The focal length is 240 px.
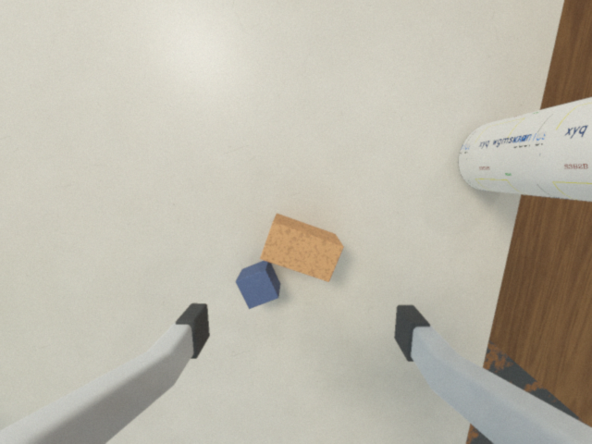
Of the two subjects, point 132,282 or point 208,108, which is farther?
point 132,282

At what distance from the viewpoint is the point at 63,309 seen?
280mm

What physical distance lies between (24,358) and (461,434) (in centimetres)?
55.1

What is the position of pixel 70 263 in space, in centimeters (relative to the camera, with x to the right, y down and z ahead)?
(-24.7, 4.5, 26.8)

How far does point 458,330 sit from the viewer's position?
28.7 centimetres

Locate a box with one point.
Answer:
(302, 248)

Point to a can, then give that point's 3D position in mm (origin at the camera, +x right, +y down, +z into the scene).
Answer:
(533,154), at (162, -46, 167)

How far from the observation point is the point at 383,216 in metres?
0.259

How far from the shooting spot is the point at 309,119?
239mm

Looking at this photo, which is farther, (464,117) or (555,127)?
(464,117)

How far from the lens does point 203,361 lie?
294 millimetres

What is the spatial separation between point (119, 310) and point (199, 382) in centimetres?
12.8

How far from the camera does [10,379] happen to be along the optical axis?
29.8 centimetres

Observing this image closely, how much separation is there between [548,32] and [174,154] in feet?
1.214

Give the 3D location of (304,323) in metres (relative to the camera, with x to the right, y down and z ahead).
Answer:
(0.010, 0.118, 0.285)

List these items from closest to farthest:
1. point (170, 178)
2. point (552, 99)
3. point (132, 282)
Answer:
point (170, 178) → point (132, 282) → point (552, 99)

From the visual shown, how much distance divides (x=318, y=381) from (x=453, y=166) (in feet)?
0.950

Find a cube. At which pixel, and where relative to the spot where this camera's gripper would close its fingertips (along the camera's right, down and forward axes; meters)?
(258,284), offset (-0.039, 0.017, 0.129)

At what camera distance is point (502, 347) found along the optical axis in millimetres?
594

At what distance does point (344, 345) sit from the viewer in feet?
0.954
